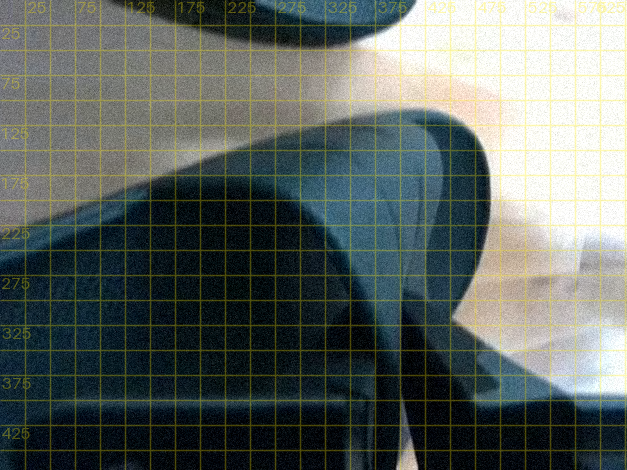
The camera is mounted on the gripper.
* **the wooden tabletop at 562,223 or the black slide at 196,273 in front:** The black slide.
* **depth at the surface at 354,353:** 7.0cm.
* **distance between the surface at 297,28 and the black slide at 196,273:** 6.9cm.
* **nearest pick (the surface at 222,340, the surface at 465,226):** The surface at 222,340.
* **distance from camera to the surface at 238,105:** 12.3cm.
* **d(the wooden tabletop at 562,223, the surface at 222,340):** 20.5cm.
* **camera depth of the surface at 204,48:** 11.6cm.
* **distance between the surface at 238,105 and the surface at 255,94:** 0.6cm.
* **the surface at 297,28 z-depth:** 11.0cm.
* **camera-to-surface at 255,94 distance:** 12.5cm.
